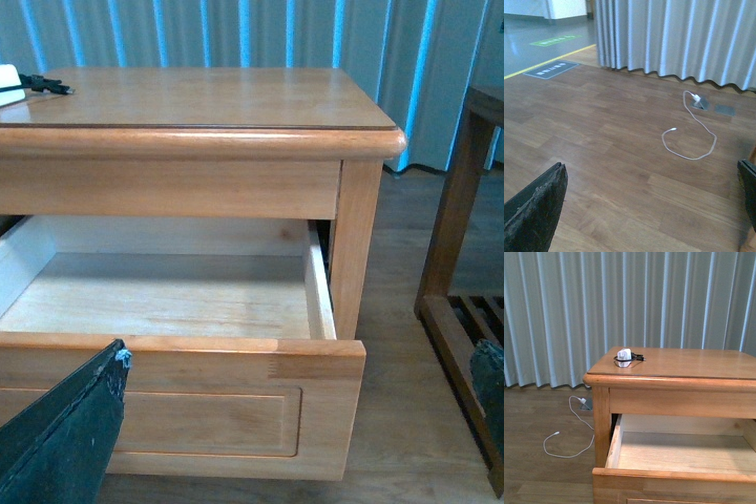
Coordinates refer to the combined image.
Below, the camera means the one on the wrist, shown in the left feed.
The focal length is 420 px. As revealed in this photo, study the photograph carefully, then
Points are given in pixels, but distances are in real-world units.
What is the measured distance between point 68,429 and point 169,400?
22.7cm

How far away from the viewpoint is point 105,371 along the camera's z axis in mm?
88

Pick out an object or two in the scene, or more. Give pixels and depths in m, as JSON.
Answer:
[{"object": "dark wooden stand", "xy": [441, 226], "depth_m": 0.781}]

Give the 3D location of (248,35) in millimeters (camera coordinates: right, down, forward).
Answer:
(-12, -709, 1368)

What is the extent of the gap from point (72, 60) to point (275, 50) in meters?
0.69

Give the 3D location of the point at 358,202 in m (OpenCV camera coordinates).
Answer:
(0.101, -0.047, 0.394)

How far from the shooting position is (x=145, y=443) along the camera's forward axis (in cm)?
31.7

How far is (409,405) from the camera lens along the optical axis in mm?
704

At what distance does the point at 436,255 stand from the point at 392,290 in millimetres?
201

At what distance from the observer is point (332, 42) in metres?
1.37

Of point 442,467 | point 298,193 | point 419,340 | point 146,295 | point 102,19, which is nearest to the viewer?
point 298,193

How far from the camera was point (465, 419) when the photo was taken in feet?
2.22

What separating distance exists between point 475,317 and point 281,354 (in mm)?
682

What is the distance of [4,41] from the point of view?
1.39 m

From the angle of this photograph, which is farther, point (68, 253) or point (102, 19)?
point (102, 19)

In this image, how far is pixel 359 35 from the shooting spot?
138.7 cm

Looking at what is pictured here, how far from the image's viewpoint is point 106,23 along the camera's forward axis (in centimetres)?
135.6

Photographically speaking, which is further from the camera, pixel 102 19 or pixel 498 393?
pixel 102 19
